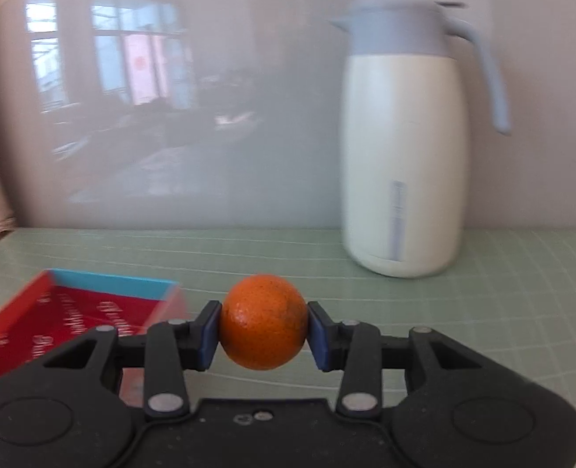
**Point to a red-lined box, then give the depth in centimetres.**
64,315, 28.6 centimetres

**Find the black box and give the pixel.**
I don't see the black box anywhere in the frame.

